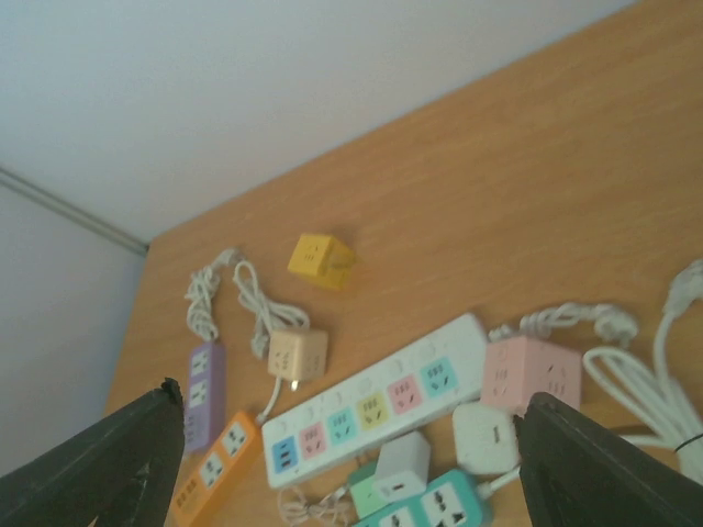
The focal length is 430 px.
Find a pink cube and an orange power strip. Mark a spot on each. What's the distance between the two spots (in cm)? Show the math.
Pink cube: pixel (523, 367), depth: about 35.4 cm
Orange power strip: pixel (237, 447), depth: about 54.8 cm
Gap in the image plane: about 32.3 cm
Depth gap = 54.8 - 35.4 = 19.4 cm
Distance = sqrt(gap in the image plane^2 + depth gap^2) = sqrt(32.3^2 + 19.4^2) = 37.7 cm
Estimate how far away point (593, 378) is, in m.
0.39
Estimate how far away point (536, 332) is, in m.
0.41
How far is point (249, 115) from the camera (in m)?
0.71
